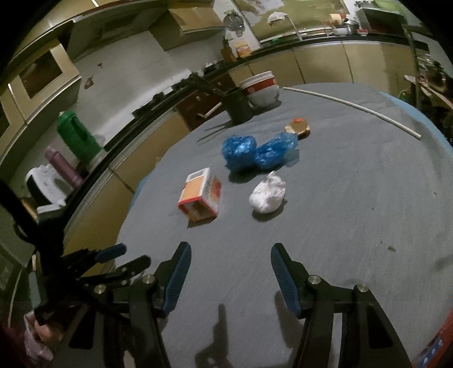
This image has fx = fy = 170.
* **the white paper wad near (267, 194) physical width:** 5.4 centimeters
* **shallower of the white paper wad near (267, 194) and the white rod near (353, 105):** the white paper wad
